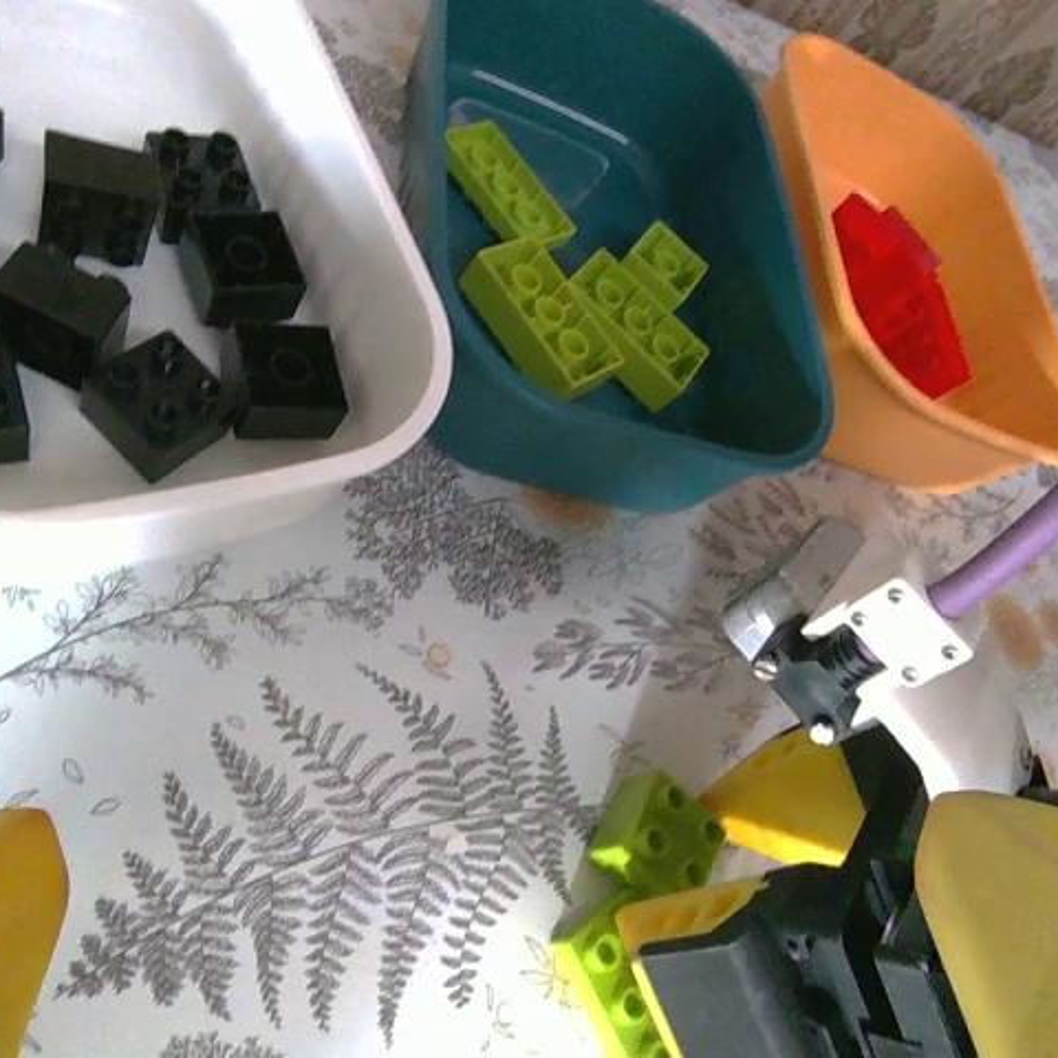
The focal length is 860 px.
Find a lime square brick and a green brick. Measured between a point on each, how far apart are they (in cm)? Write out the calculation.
Lime square brick: at (664, 353), depth ~ 35.8 cm
Green brick: at (488, 166), depth ~ 36.8 cm
Offset across the image ~ 11.1 cm
Depth offset = 36.8 - 35.8 = 1.0 cm
Total distance = sqrt(offset across the image**2 + depth offset**2) = sqrt(11.1**2 + 1.0**2) = 11.1 cm
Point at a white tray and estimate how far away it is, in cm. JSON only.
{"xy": [115, 71], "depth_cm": 30.9}
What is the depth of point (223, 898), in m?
0.221
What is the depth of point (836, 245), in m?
0.367
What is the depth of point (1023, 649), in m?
0.421
